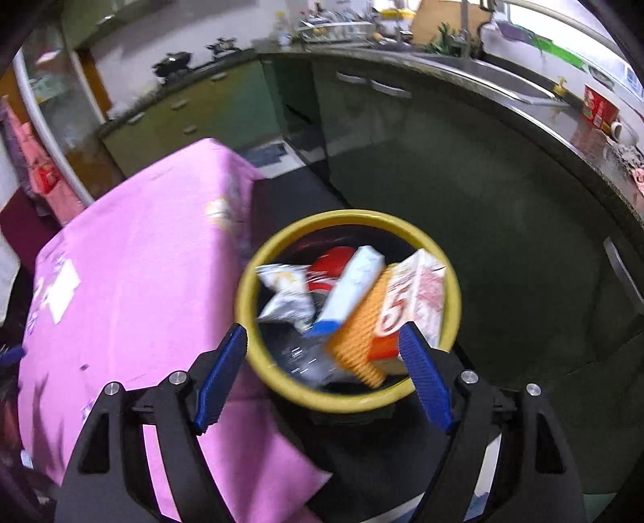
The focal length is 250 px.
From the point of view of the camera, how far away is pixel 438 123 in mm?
409

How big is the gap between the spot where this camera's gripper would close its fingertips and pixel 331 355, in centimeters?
10.5

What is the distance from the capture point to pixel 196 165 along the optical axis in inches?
13.56

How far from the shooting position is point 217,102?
4.430 ft

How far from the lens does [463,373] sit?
7.0cm

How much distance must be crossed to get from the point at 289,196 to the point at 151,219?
1136 mm

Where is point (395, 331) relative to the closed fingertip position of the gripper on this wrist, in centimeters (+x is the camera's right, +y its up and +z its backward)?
(6.1, -1.8, -6.7)

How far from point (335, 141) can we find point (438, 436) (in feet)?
3.856

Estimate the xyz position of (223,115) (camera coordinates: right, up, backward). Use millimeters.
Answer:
(-694, 1072, -1443)

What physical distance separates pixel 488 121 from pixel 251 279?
1.455 feet

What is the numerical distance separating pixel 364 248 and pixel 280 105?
1.562 m

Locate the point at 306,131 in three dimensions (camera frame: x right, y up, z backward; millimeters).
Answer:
(-79, 738, -1224)

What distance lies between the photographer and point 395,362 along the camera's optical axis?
185 millimetres

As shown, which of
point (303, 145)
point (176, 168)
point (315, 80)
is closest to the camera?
point (176, 168)

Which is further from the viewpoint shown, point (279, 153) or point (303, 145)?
point (279, 153)

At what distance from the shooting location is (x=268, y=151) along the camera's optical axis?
175.0 cm

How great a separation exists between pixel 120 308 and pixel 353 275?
0.889 feet

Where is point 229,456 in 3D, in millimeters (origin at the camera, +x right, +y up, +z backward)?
(-71, -148, -140)

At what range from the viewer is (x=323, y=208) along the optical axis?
128.0 centimetres

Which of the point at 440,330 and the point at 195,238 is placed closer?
the point at 440,330

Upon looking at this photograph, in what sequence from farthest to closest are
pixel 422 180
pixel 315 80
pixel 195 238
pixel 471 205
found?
pixel 315 80 > pixel 422 180 > pixel 471 205 > pixel 195 238

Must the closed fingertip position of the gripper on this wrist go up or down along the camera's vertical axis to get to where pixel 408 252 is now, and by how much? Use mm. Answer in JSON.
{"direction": "up", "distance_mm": 52}

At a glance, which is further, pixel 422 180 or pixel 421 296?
pixel 422 180

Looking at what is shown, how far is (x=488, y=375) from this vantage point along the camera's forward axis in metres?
0.589

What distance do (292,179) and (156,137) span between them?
1076 millimetres

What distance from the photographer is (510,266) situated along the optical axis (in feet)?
1.287

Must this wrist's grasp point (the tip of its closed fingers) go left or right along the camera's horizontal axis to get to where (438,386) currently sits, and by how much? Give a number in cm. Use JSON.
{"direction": "right", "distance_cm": 3.9}
